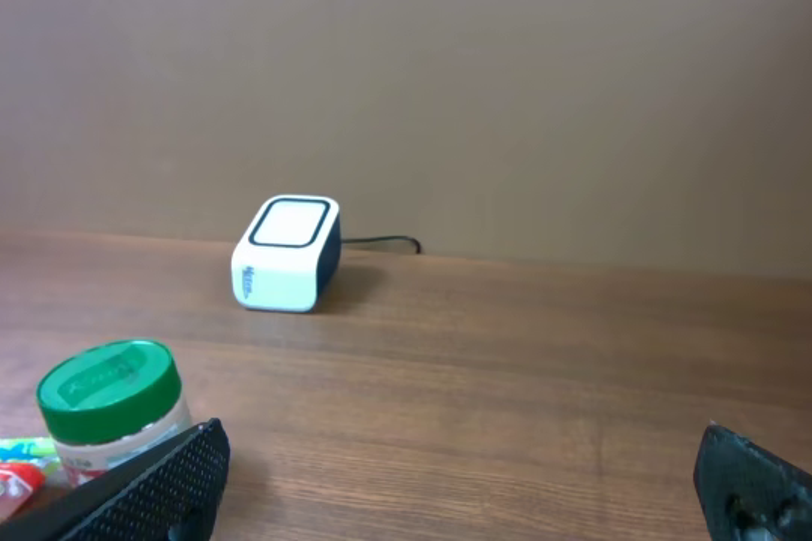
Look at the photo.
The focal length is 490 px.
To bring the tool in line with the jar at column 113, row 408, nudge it left.
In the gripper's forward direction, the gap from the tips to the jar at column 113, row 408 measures 4.9 inches.
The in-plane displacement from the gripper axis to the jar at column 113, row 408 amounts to 7.1 inches to the left and 3.9 inches down.
